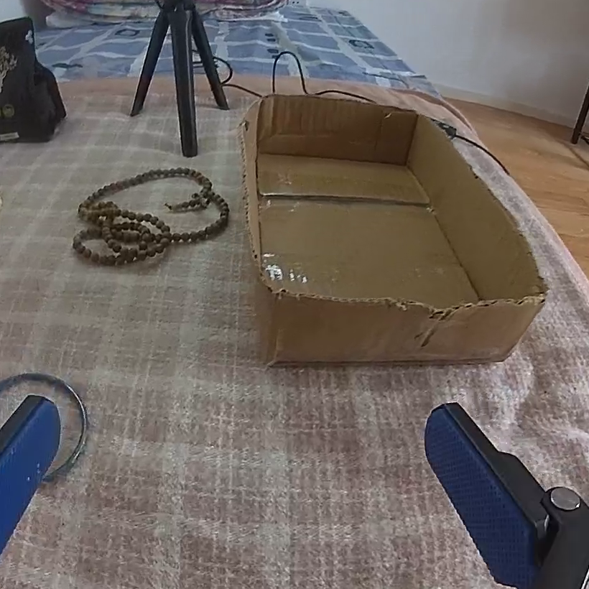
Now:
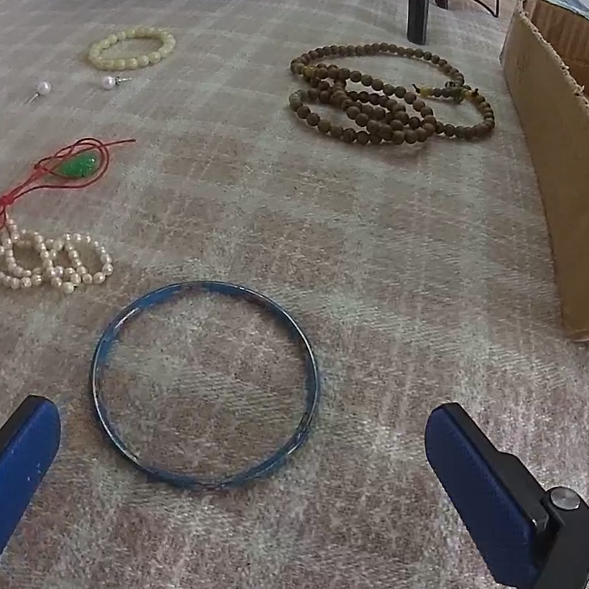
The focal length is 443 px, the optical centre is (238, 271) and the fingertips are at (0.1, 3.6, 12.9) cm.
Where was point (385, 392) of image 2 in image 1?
[125, 419]
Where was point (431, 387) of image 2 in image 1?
[153, 413]
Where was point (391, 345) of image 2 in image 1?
[128, 392]
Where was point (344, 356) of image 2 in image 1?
[101, 403]
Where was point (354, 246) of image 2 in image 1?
[109, 337]
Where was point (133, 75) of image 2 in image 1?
out of view
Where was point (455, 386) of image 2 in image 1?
[170, 409]
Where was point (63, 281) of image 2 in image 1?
out of view
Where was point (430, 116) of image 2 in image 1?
[167, 232]
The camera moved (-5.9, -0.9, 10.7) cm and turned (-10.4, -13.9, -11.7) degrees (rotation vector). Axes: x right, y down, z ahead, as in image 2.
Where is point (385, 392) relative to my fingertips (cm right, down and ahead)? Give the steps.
Same point in image 1: (125, 419)
Lens distortion: too large to triangulate
Estimated depth ~ 12.7 cm
Right of the camera ~ 4.5 cm
Down from the camera ~ 3.7 cm
From the fingertips = (right, down, depth) - fingertips = (4.5, 3.7, 12.7) - (0.1, 3.6, 12.9) = (4.4, 0.1, -0.2) cm
Is that point where the fingertips would close? maybe
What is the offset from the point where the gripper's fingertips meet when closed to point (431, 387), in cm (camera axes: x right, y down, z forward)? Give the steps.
Same point in image 1: (153, 413)
Lens distortion: too large to triangulate
Estimated depth ~ 12.7 cm
Right of the camera ~ 6.1 cm
Down from the camera ~ 3.7 cm
From the fingertips = (right, down, depth) - fingertips = (6.1, 3.7, 12.7) - (0.1, 3.6, 12.9) = (6.0, 0.1, -0.2) cm
Is that point where the fingertips would close? no
